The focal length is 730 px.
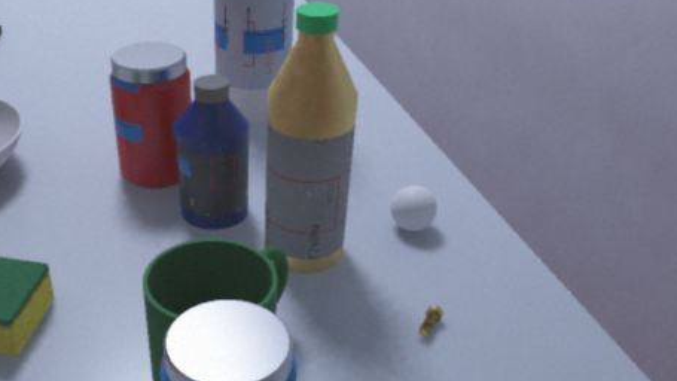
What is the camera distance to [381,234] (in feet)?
2.194

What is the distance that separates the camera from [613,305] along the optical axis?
0.953 m

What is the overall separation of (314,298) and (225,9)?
35.2 centimetres

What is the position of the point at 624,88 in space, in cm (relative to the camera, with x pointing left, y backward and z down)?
(-31.4, -90.2, -11.3)

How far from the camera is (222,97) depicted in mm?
610

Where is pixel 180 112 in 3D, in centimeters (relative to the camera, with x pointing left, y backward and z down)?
(14.7, -67.6, -7.4)

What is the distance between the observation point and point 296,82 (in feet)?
1.753

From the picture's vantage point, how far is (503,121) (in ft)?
3.757

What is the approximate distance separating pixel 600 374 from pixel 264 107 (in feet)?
1.477

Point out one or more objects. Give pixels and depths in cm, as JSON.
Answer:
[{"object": "jar", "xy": [149, 110], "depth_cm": 65.6}, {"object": "ball", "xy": [414, 207], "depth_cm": 65.2}]

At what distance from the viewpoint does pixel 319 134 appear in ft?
1.784

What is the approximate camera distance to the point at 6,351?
49.7 centimetres

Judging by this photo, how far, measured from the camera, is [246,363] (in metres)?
0.366
